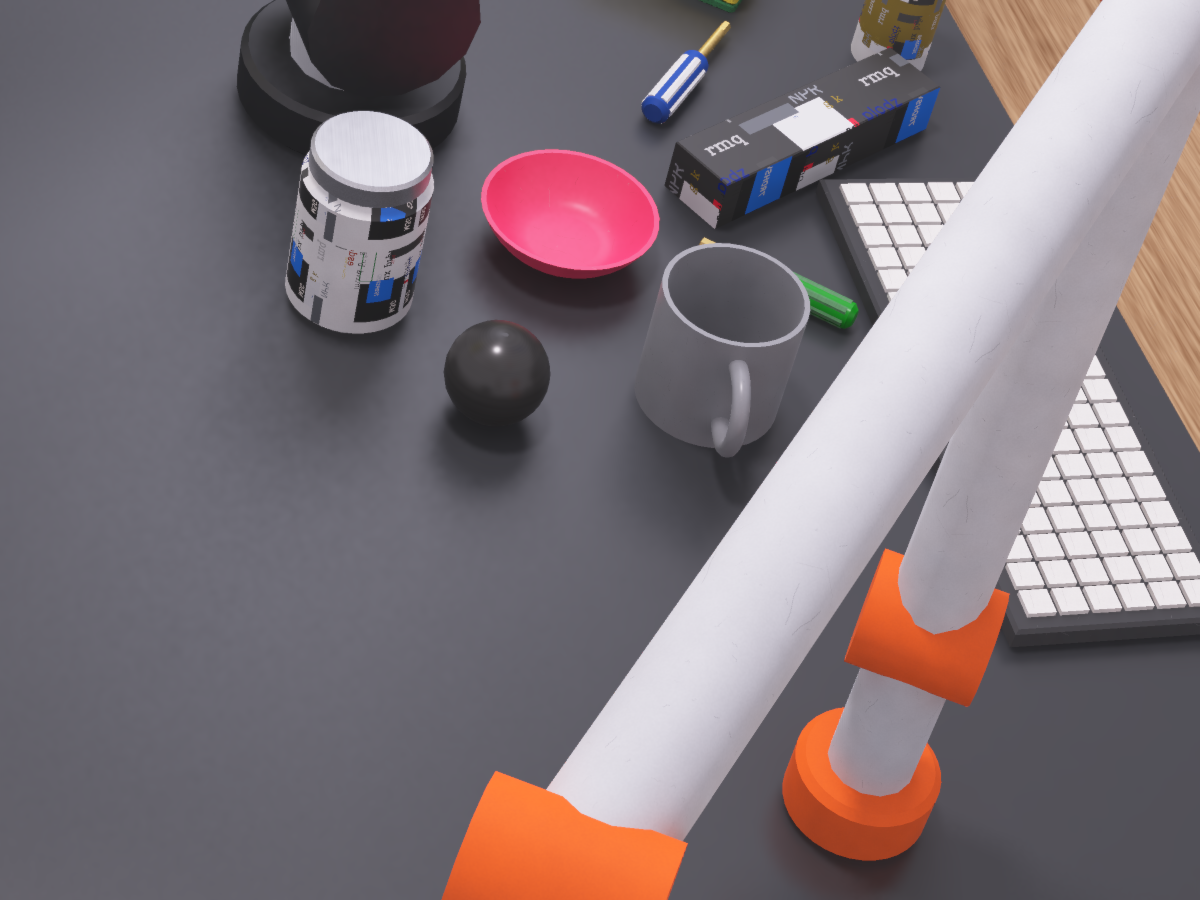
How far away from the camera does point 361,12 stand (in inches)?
60.53

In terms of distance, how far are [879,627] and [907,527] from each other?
265 mm

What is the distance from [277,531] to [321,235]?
0.167 metres

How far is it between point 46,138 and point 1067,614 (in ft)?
2.079

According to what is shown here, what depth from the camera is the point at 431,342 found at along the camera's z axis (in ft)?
4.987

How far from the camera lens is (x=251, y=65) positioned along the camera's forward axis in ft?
5.266

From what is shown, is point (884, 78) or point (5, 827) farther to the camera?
point (884, 78)

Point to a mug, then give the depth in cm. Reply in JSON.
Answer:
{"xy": [709, 369], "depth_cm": 146.4}

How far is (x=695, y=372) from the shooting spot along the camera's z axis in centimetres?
146.9

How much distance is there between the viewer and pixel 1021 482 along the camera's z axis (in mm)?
1168

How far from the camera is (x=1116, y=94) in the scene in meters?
0.954

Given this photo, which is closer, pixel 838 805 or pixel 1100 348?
pixel 838 805

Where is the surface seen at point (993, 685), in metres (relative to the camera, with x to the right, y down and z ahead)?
(0.202, 0.121, 1.421)

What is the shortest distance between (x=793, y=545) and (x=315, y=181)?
66.5 cm

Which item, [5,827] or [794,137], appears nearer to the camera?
[5,827]

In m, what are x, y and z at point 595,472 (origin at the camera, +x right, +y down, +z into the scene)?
(-0.002, 0.012, 1.474)

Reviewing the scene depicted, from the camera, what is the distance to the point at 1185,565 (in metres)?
1.485

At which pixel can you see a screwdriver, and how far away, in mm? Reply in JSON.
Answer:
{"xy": [680, 80], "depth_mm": 1696}

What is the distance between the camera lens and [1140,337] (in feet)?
9.490
